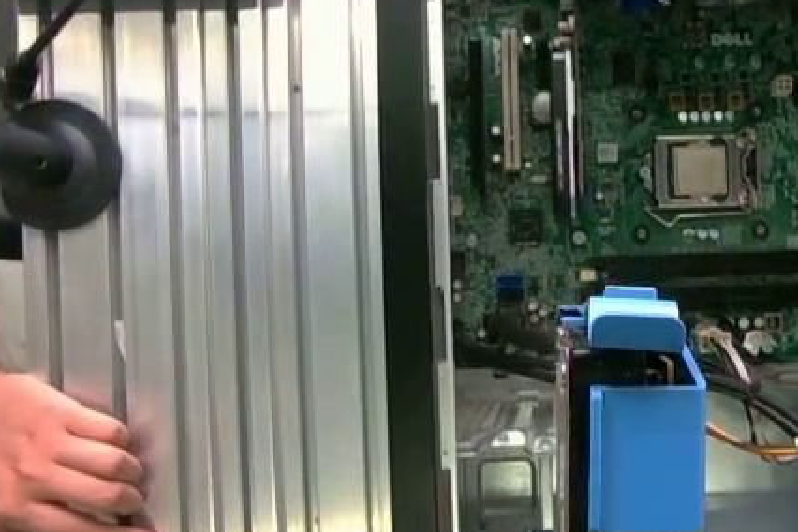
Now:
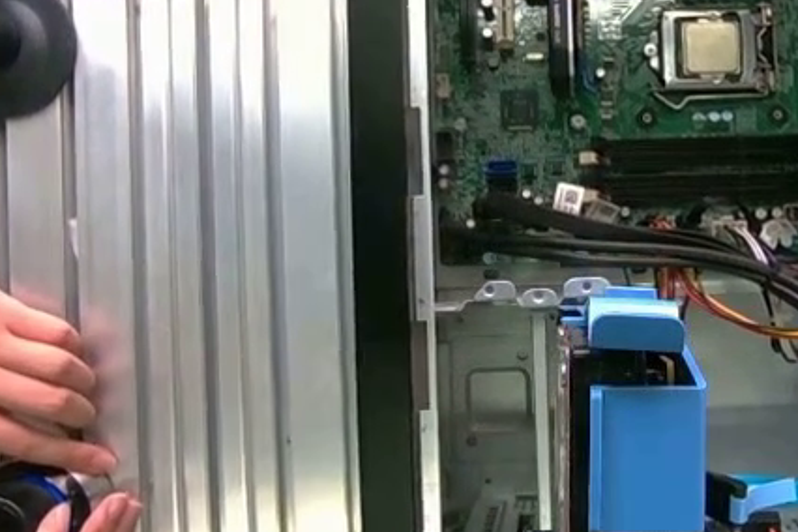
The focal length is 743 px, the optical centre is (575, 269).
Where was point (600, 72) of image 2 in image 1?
[599, 192]
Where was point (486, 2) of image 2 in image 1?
[494, 130]
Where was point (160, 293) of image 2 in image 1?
[199, 389]
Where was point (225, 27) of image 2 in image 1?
[257, 145]
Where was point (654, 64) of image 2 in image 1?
[648, 185]
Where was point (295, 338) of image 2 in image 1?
[322, 430]
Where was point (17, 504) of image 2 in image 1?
out of view
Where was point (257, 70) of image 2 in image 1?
[286, 185]
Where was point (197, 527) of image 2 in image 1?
out of view
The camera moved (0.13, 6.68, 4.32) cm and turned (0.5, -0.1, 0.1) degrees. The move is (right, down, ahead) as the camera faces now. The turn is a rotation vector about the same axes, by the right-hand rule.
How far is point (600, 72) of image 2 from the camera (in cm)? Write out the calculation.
Match in image 1: (599, 192)
Lens distortion: small
With the camera's turn undone = (599, 192) rotated by (-0.5, 0.1, -0.1) degrees = (600, 199)
Shift in y = 199 − 72 = 127 px
Pixels from centre = 199 − 269 = -70 px
Depth = (focal length × move down − pixels from centre × move ahead) / shift = (743 × 6.68 − (-70) × 4.32) / 127 = (4963.24 − (-302.4)) / 127 = 5265.64 / 127 = 41.5 cm
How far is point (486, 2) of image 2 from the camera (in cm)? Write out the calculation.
Match in image 1: (494, 130)
Lens distortion: small
With the camera's turn undone = (494, 130) rotated by (-0.5, 0.1, -0.1) degrees = (495, 137)
Shift in y = 137 − 2 = 135 px
Pixels from centre = 137 − 269 = -132 px
Depth = (focal length × move down − pixels from centre × move ahead) / shift = (743 × 6.68 − (-132) × 4.32) / 135 = (4963.24 − (-570.24)) / 135 = 5533.48 / 135 = 41.0 cm
